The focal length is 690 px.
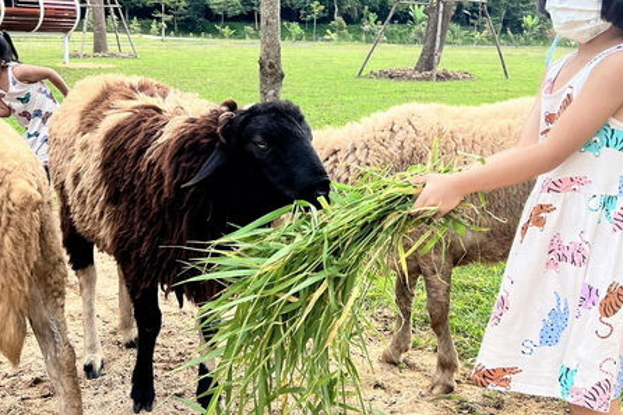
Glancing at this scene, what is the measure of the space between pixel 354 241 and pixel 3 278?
1.40 m

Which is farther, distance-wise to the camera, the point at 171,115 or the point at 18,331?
the point at 171,115

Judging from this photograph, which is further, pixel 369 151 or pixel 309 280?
pixel 369 151

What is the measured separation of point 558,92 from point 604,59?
8.4 inches

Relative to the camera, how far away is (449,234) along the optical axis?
388 cm

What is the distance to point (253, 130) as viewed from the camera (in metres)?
3.37

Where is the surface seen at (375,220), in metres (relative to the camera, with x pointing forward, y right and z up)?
(2.58, 0.24, -0.04)

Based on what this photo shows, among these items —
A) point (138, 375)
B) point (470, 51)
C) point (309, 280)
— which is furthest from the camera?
point (470, 51)

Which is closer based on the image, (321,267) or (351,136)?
(321,267)

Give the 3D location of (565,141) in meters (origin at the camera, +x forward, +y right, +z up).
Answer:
(2.25, 0.82, 0.21)

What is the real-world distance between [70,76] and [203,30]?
36.5m

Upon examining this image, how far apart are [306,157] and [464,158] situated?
127 centimetres

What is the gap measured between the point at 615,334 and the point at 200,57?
84.9 ft

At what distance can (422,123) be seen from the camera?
4.41m

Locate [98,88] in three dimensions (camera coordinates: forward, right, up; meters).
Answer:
(4.50, -1.40, 0.78)

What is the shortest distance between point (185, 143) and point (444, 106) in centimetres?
193

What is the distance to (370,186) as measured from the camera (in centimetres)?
269

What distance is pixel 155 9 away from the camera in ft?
172

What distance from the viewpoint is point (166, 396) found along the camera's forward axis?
3911 millimetres

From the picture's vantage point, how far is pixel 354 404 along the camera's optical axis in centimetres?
389

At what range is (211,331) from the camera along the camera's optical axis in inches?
130

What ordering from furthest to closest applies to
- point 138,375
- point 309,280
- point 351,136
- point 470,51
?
1. point 470,51
2. point 351,136
3. point 138,375
4. point 309,280

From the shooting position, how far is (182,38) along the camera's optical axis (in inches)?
1891
